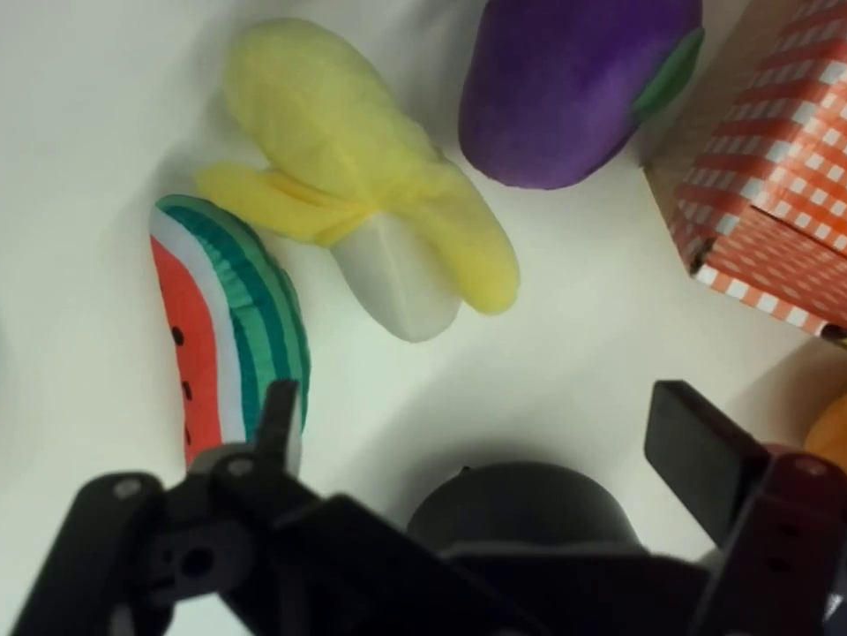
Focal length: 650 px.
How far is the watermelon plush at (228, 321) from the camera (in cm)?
25.3
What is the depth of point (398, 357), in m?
0.297
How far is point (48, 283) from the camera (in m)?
0.276
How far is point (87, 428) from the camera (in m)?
0.304
